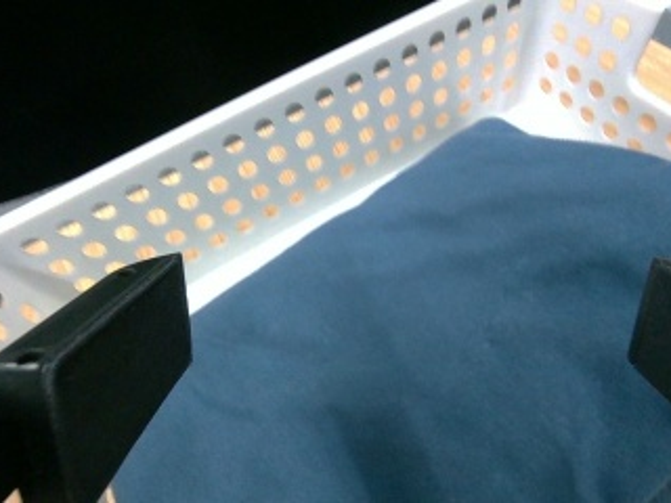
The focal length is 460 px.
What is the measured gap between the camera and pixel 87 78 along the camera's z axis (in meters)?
0.861

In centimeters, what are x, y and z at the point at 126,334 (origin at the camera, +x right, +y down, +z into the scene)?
(-3.2, 1.3, 7.3)

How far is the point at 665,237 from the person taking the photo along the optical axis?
13.8 centimetres

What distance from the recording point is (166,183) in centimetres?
19.8

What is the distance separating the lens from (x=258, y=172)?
0.215 metres

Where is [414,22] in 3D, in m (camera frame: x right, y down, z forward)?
(0.035, -0.102, 0.201)

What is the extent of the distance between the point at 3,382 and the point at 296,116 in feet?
0.553

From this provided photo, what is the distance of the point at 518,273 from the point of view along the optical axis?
0.162 metres

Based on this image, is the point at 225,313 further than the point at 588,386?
Yes

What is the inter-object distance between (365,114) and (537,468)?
0.166 meters

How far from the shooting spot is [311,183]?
0.767 feet

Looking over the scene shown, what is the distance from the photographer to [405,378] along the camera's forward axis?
0.148 metres

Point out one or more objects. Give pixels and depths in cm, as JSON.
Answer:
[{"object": "blue cloth", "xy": [443, 315], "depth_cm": 16.3}]

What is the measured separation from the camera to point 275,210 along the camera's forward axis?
0.773 feet

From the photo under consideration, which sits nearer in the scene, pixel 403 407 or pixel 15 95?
pixel 403 407

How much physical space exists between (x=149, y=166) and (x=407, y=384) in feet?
0.433

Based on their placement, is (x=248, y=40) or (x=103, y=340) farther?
(x=248, y=40)

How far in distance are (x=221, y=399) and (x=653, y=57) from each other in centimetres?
31.3
